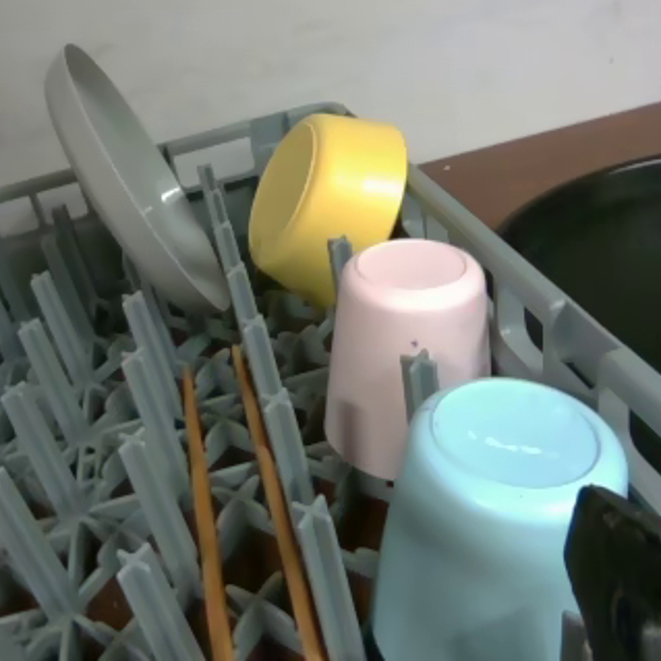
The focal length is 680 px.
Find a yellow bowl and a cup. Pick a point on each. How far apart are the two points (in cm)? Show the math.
Yellow bowl: pixel (330, 193), depth ≈ 35.4 cm
Cup: pixel (508, 446), depth ≈ 18.1 cm
Difference across the image ≈ 9.6 cm
Depth difference = 35.4 - 18.1 = 17.3 cm
Total distance = √(difference across the image² + depth difference²) = √(9.6² + 17.3²) = 19.8 cm
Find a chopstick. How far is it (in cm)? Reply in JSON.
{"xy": [301, 626], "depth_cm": 23.3}
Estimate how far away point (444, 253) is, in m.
0.275
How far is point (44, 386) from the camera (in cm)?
34.8
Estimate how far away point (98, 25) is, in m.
0.543
